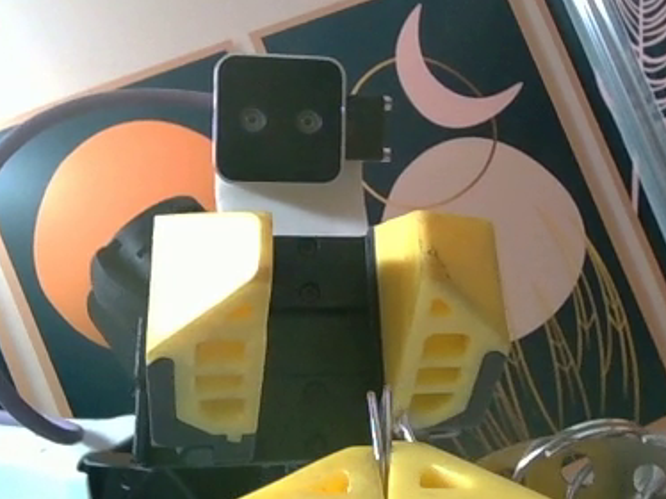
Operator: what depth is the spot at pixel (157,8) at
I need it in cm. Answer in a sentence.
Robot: The spot at pixel (157,8) appears at a camera distance of 81.2 cm.
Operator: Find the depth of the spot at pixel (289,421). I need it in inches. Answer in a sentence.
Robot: The spot at pixel (289,421) is at a depth of 7.9 in.
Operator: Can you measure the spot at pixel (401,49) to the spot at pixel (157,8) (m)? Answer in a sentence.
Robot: Measured in 3D, the distance from the spot at pixel (401,49) to the spot at pixel (157,8) is 0.289 m.
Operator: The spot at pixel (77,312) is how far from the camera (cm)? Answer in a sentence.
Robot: The spot at pixel (77,312) lies at roughly 79.0 cm from the camera.
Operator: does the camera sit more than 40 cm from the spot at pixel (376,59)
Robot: Yes.
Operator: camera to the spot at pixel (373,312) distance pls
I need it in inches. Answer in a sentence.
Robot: Looking through the camera, the spot at pixel (373,312) is about 8.1 in away.
